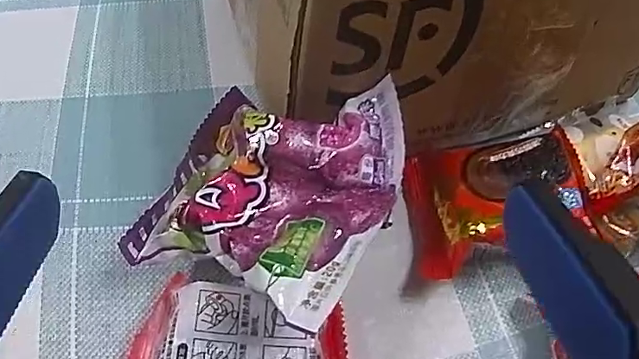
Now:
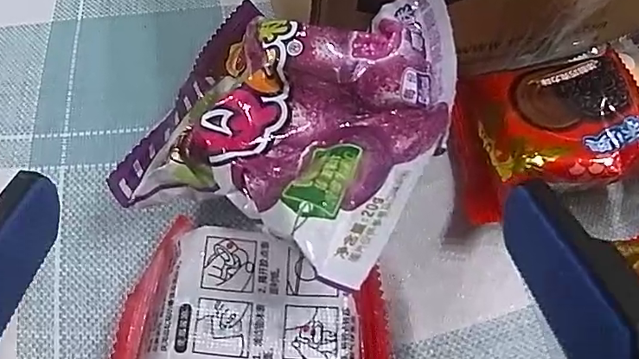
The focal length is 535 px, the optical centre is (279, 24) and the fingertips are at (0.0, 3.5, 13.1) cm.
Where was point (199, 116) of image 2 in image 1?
[193, 192]
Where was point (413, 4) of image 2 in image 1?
[373, 99]
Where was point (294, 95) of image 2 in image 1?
[272, 176]
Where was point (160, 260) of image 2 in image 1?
[161, 309]
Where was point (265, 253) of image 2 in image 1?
[247, 303]
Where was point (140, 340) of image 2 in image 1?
out of view
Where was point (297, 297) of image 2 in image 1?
[272, 338]
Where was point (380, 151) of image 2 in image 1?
[339, 224]
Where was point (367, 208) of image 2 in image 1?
[327, 270]
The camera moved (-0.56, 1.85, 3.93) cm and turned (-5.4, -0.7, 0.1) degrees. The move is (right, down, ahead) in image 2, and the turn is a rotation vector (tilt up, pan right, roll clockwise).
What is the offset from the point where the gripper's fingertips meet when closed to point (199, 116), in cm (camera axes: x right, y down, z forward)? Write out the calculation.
In image 1: (193, 192)
Lens distortion: too large to triangulate
Depth by eye ≈ 18.1 cm
Right of the camera = (x - centre x) * depth / focal length = (199 - 279) * 18.1 / 535 = -2.7 cm
Down from the camera = (y - centre y) * depth / focal length = (116 - 24) * 18.1 / 535 = 3.1 cm
From the fingertips = (right, down, depth) - fingertips = (-2.7, 3.1, 18.1) - (0.0, 3.5, 13.1) = (-2.7, -0.4, 5.0) cm
Would the fingertips close on that exact spot? no
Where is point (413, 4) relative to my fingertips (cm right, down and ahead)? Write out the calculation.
In image 1: (373, 99)
Lens distortion: small
Without the rotation = (373, 99) rotated by (5.4, 0.7, -0.1) degrees = (379, 48)
Disparity in y = 48 - 4 = 44 px
Pixels from centre = 48 - 24 = 24 px
Depth = (focal length * move down - pixels from centre * move ahead) / disparity = (535 * 1.85 - 24 * 3.93) / 44 = (989.75 - 94.32) / 44 = 895.43 / 44 = 20.4 cm
Right of the camera = (x - centre x) * depth / focal length = (413 - 279) * 20.4 / 535 = 5.1 cm
Down from the camera = (y - centre y) * depth / focal length = (4 - 24) * 20.4 / 535 = -0.8 cm
From the fingertips = (right, down, depth) - fingertips = (5.1, -0.8, 20.4) - (0.0, 3.5, 13.1) = (5.1, -4.3, 7.3) cm
Would the fingertips close on that exact spot? no
